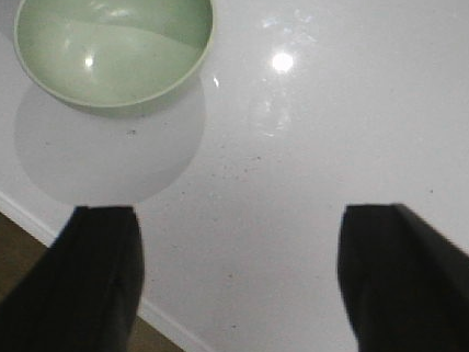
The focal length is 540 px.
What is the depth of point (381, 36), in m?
0.43
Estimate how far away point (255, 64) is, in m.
0.41
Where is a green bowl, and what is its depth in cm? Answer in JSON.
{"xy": [115, 22], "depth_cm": 42.0}
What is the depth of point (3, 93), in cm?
40.0
